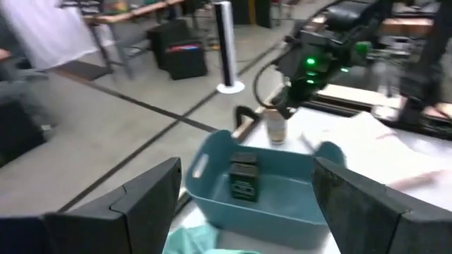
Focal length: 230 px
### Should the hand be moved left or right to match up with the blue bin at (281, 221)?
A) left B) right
B

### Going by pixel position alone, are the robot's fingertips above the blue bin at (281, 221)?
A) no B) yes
B

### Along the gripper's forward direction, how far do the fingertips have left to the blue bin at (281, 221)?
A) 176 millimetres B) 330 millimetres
A

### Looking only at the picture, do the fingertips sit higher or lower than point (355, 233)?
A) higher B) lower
A

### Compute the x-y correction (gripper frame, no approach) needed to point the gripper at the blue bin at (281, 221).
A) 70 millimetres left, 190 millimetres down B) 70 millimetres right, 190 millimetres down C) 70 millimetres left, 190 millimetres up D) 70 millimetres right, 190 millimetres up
B

